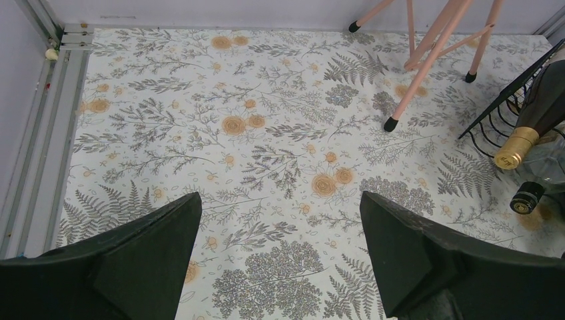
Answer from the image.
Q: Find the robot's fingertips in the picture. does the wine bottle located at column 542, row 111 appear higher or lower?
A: higher
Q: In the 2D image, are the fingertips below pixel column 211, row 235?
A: no
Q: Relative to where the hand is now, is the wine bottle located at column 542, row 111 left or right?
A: right
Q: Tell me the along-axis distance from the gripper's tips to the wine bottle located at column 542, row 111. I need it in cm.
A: 22.7
